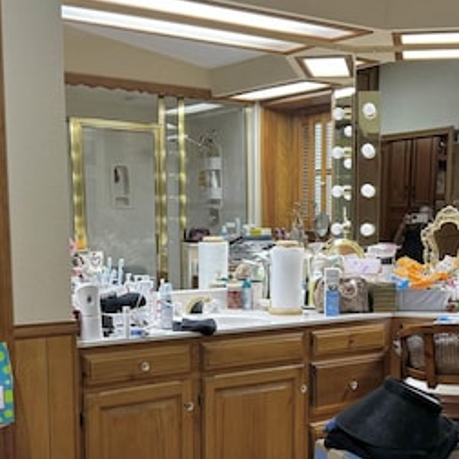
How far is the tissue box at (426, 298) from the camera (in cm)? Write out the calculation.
Endpoints: (396, 299), (449, 299)
True size ≈ 27.8 cm
Apparent size = 449 - 396 = 53 px
Focal length ≈ 800 px
Depth = focal length × true size / apparent size = 800 × 27.8 / 53 = 419.6 cm
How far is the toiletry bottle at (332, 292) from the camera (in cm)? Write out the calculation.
Endpoints: (332, 267), (331, 316)
True size ≈ 24.8 cm
Apparent size = √((332 - 331)² + (316 - 267)²) = 49 px
Depth = focal length × true size / apparent size = 800 × 24.8 / 49 = 404.9 cm
